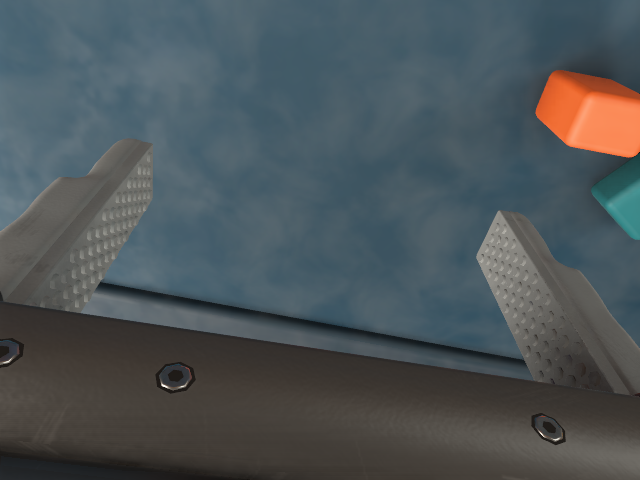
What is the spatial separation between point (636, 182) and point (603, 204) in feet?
0.071

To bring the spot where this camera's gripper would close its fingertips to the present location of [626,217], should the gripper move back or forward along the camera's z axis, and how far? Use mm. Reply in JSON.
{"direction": "forward", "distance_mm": 143}

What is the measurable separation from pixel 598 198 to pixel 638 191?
0.023 metres

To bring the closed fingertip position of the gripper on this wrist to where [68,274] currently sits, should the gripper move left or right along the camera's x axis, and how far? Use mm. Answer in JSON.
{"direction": "left", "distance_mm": 53}

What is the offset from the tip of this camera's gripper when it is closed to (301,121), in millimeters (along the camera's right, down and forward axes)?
(-15, -68, 159)

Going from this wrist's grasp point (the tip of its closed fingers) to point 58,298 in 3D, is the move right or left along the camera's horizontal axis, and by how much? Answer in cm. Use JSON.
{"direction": "left", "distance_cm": 5.3}

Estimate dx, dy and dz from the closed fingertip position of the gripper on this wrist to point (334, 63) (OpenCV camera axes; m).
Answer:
(0.007, -0.099, 0.138)

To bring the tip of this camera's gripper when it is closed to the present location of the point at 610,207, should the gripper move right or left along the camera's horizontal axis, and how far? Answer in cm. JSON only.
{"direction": "right", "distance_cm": 18.2}

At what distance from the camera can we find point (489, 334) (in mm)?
393

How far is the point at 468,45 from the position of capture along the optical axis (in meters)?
0.279

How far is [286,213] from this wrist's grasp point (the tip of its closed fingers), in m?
0.199

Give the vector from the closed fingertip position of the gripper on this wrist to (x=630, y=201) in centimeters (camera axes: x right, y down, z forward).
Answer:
(19.1, -1.2, 13.7)

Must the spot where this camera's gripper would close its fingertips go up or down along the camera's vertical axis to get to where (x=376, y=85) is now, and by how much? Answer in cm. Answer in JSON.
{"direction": "up", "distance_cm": 8.6}

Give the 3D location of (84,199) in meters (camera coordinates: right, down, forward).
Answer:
(-0.054, -0.009, 0.107)

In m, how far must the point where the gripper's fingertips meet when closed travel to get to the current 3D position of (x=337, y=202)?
0.189

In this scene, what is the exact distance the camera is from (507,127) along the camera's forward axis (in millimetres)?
302

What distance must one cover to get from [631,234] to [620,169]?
0.141ft

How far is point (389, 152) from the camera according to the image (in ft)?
1.042

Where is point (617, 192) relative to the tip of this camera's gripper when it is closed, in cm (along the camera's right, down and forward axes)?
(18.5, -1.8, 14.0)

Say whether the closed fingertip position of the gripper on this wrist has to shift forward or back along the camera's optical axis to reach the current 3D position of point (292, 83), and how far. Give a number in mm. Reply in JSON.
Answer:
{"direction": "forward", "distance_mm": 147}
